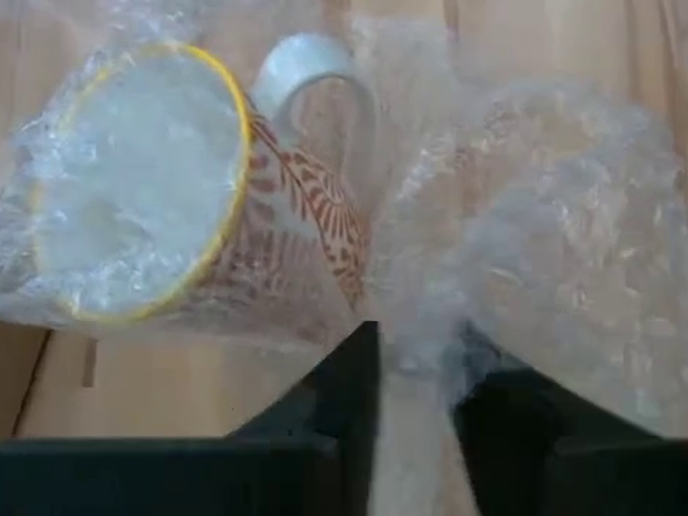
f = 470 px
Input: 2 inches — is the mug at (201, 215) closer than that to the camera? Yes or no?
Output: No
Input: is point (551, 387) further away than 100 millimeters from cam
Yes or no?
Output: No
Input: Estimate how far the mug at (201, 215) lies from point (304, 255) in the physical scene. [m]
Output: 0.039 meters
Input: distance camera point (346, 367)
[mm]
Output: 79 millimeters
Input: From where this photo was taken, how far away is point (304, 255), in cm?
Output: 15.2 centimeters
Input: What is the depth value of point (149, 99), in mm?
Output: 142 millimeters
